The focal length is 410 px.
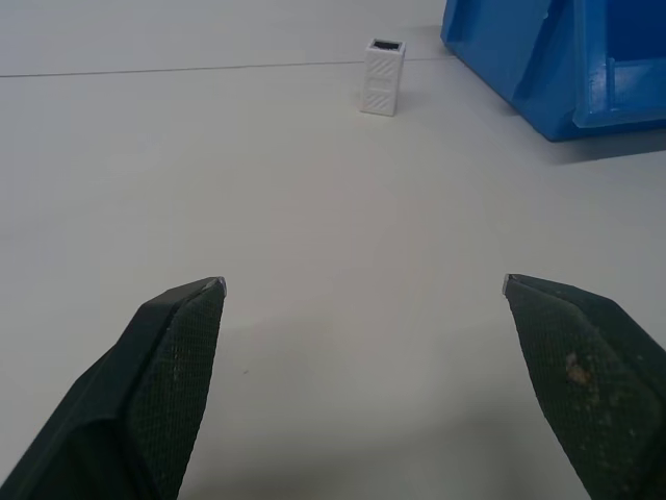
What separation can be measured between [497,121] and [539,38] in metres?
0.048

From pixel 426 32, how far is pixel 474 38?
77 millimetres

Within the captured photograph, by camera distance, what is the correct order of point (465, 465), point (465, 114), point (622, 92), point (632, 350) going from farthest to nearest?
1. point (465, 114)
2. point (622, 92)
3. point (465, 465)
4. point (632, 350)

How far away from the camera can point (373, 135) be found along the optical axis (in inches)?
8.78

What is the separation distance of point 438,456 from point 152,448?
0.072 meters

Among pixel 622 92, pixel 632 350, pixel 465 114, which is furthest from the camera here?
pixel 465 114

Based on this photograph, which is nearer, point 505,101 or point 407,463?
point 407,463

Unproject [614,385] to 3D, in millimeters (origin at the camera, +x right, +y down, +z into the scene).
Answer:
(44, 21, 63)

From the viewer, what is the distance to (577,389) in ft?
0.234

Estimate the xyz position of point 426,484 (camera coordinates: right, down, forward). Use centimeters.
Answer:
(2.3, 5.8, 10.1)

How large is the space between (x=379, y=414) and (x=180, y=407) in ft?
0.195

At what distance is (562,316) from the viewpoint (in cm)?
7.7

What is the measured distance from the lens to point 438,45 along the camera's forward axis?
32.4cm

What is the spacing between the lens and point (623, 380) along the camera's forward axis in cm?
6.1

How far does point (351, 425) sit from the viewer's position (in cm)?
11.1

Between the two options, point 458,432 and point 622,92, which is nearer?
point 458,432

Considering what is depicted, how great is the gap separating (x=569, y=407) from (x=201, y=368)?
71 mm

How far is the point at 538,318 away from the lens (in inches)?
3.36

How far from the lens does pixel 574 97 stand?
0.199 meters

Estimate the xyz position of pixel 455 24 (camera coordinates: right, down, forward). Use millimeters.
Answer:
(86, -161, 287)

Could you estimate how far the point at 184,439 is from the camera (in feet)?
0.242

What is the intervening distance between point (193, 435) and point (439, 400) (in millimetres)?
65
